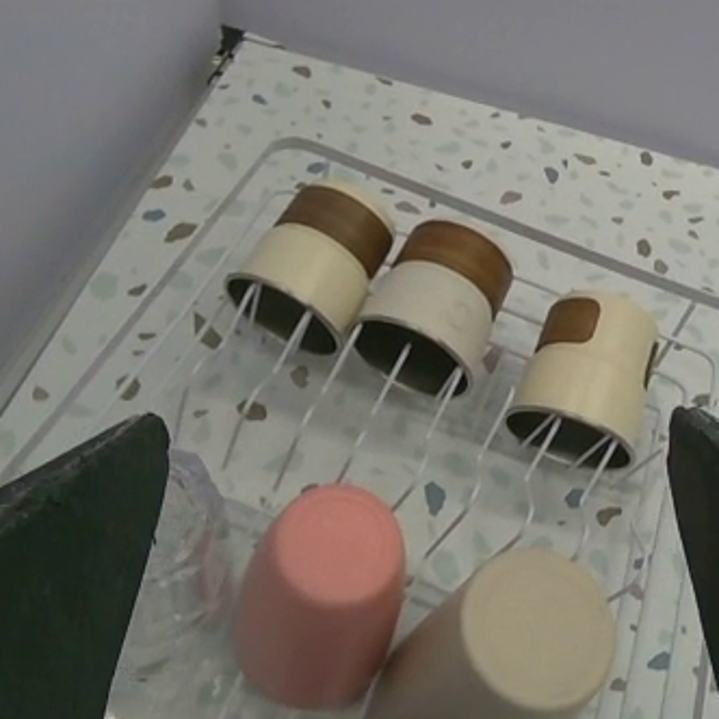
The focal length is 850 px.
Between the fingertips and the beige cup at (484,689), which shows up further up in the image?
the fingertips
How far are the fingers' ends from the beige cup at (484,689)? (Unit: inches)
approximately 7.5 inches
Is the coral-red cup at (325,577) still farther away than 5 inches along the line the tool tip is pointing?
no
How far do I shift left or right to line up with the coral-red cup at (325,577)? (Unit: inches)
left by 1.8 inches
